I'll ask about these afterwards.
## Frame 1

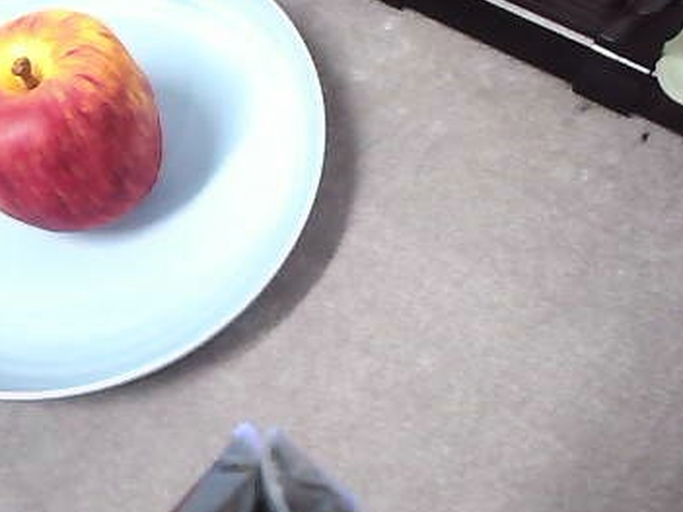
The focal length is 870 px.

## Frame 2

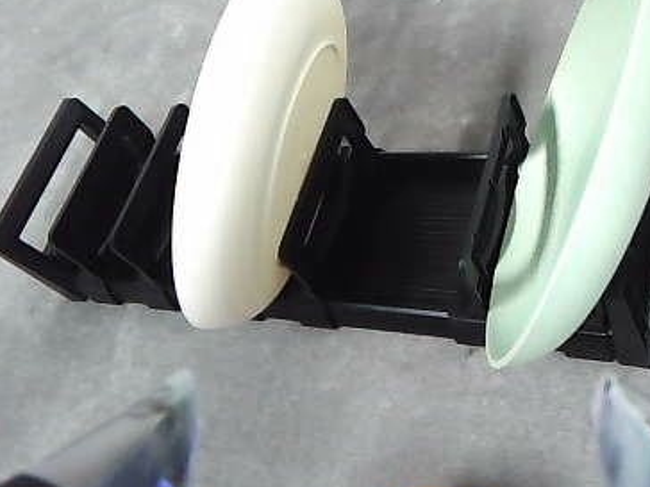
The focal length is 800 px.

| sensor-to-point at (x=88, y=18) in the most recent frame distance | 30.5 inches. |
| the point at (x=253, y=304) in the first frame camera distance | 12.5 inches. |
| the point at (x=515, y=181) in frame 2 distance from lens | 17.0 inches. |
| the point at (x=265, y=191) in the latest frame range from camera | 14.3 inches. |
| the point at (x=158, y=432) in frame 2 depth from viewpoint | 4.5 inches. |
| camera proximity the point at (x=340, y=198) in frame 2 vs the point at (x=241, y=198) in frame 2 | The point at (x=241, y=198) in frame 2. |
